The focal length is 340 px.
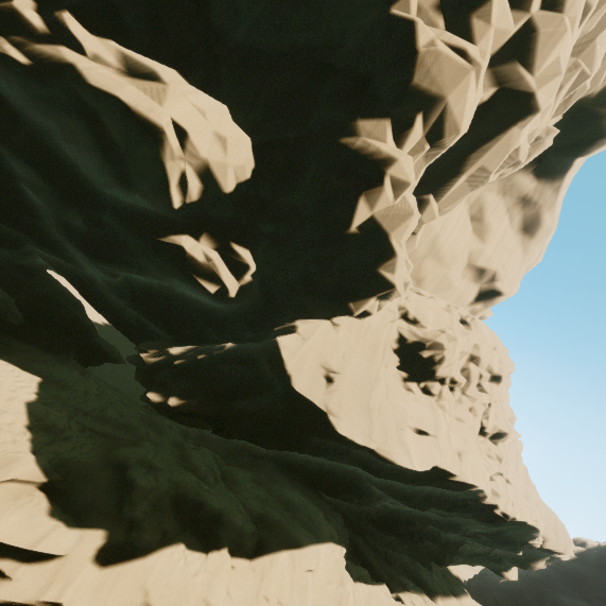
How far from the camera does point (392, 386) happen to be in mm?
13828

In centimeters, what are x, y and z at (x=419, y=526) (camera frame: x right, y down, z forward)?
(728, 1389, 2053)

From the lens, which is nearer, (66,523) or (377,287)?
(66,523)

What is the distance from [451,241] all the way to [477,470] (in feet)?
48.2

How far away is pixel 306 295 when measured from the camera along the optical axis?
14785mm

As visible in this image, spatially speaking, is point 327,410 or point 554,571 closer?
point 327,410

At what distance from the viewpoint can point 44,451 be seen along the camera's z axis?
10.0 m

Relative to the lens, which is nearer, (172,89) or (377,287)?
(172,89)

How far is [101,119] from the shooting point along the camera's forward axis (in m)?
9.31

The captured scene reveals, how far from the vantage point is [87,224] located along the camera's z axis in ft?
42.1

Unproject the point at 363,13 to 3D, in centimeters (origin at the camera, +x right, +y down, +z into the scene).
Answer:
(201, -944, 1116)

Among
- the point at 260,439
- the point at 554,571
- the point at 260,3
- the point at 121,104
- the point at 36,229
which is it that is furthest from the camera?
the point at 554,571

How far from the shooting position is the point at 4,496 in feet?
28.2

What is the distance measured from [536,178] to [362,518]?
2714cm

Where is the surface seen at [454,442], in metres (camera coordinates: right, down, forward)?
(5.75, 5.25, 12.49)

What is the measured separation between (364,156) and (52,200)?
11.0 metres

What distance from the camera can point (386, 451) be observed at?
9.49 m

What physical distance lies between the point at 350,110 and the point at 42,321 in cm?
1597

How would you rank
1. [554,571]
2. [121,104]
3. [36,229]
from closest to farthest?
[121,104]
[36,229]
[554,571]

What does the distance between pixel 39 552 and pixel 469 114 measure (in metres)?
18.8

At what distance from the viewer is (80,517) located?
925cm

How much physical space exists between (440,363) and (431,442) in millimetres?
4584

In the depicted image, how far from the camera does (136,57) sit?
31.6ft
